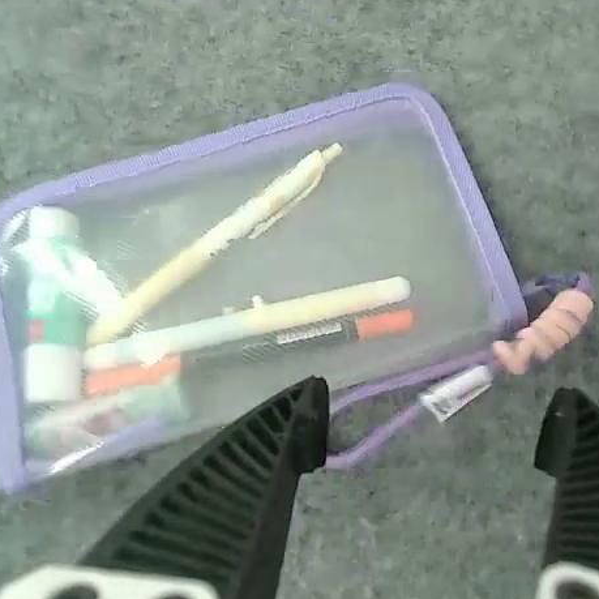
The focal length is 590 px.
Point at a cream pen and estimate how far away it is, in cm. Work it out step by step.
Pixel: (212, 243)
Edge pixels: (87, 342), (341, 150)
Span in pixels = √((341 - 87)² + (342 - 150)²) = 318 px
Real span ≈ 14.2 cm
Depth = focal length · real span / span in pixels = 590 · 14.2 / 318 = 26.3 cm
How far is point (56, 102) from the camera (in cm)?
28.0
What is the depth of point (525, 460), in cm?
25.6
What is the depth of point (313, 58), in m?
0.291
